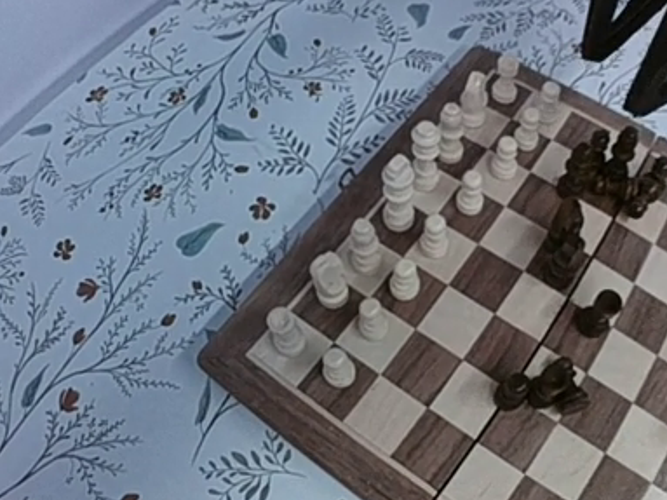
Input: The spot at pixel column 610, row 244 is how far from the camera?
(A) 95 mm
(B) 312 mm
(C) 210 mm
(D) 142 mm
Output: (B)
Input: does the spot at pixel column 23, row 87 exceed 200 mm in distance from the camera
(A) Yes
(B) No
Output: (A)
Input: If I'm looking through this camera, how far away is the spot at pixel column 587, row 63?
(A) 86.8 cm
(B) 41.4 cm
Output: (B)
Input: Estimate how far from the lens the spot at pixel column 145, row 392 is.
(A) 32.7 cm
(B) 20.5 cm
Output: (A)
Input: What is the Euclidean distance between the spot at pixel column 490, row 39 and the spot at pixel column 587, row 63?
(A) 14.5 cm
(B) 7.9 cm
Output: (B)
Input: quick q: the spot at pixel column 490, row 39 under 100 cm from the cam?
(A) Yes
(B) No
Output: (A)
